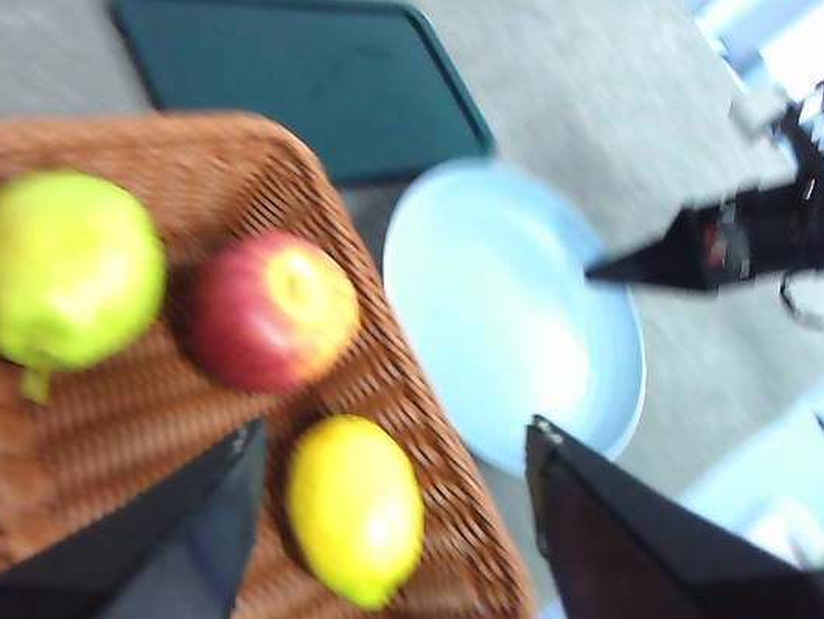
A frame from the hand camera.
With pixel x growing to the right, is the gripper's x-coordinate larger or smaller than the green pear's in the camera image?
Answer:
larger
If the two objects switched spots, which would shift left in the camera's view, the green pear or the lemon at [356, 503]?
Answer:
the lemon
